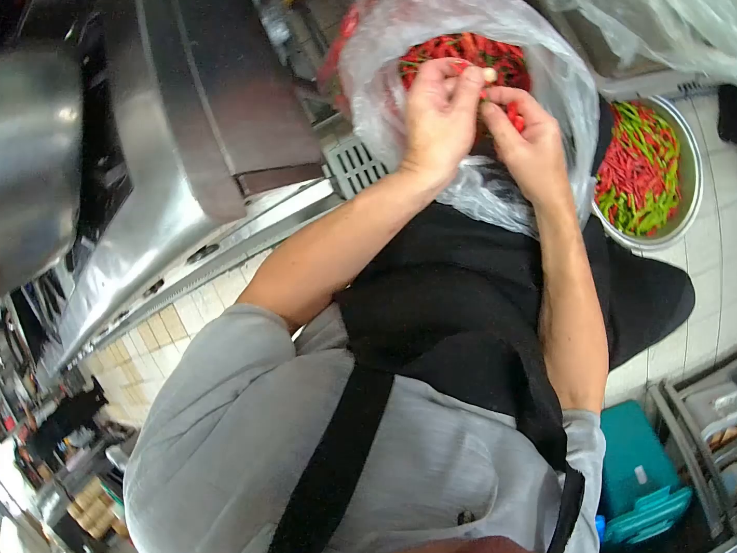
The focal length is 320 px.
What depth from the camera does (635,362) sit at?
906mm

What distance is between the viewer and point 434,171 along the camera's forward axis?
0.285 meters

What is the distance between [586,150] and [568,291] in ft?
0.554

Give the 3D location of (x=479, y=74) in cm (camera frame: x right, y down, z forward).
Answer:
(10.7, -20.3, 25.9)

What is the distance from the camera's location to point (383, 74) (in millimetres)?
342

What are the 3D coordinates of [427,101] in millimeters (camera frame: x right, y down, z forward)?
(53, -166, 266)

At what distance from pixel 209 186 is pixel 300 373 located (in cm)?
15.5

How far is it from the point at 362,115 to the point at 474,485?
14.35 inches

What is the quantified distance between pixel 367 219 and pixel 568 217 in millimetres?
207

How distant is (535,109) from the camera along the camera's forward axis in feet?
0.824

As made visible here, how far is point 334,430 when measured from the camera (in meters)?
0.154

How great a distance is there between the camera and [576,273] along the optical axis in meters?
0.279

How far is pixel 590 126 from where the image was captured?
0.266m

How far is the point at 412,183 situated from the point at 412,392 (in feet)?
0.617

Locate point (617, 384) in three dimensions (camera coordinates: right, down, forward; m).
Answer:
(1.005, 0.442, 0.951)

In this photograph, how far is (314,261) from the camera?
0.314m

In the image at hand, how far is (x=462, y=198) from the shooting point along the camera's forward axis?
0.343 meters
